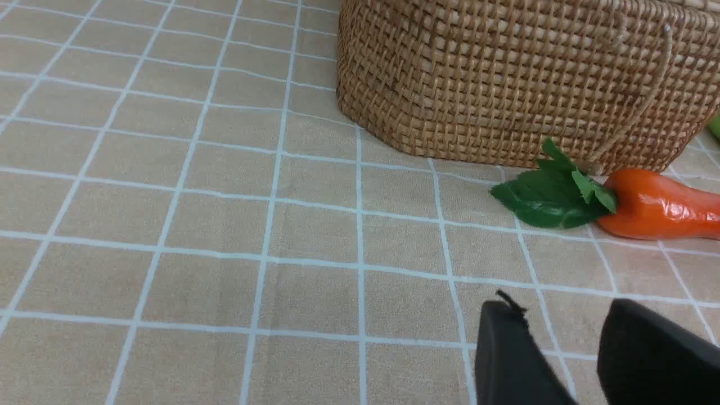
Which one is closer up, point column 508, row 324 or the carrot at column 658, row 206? Point column 508, row 324.
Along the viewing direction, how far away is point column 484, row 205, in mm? 322 mm.
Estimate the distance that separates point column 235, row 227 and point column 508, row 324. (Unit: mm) 190 mm.
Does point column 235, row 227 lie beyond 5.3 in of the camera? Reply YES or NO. YES.
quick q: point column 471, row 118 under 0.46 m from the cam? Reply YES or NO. YES.
